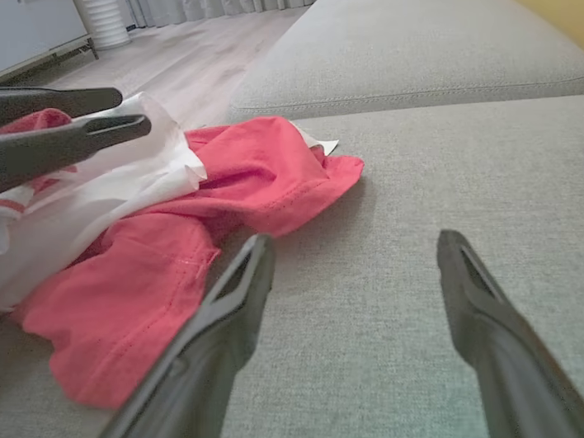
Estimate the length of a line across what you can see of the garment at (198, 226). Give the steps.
True span ≈ 16.5 cm
Opposite edges: (50, 366), (299, 132)
Apparent span = √((299 − 50)² + (366 − 132)²) = 342 px
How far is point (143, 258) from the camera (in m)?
0.178
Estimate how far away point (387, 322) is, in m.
0.178
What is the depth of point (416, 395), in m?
0.152
